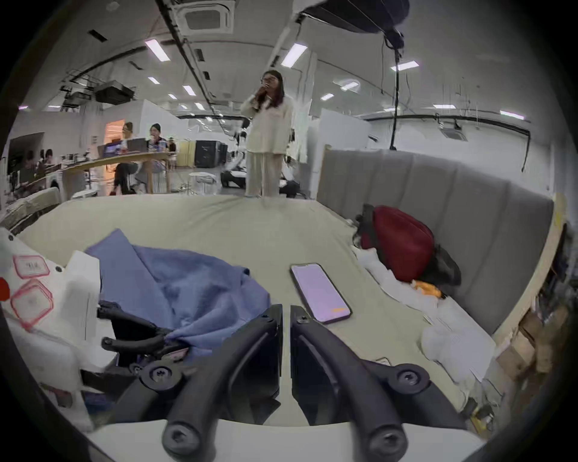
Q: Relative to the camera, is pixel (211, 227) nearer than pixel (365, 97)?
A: Yes.
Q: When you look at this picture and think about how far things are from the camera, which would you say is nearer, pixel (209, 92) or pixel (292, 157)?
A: Pixel (292, 157).
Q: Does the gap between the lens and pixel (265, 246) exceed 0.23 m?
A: Yes.
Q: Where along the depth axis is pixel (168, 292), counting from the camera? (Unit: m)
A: Approximately 0.23 m.
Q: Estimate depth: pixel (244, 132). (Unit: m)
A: Approximately 3.06 m.
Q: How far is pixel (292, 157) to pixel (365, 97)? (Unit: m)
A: Approximately 6.09 m.
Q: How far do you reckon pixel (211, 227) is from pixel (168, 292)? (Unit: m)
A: Approximately 0.32 m.
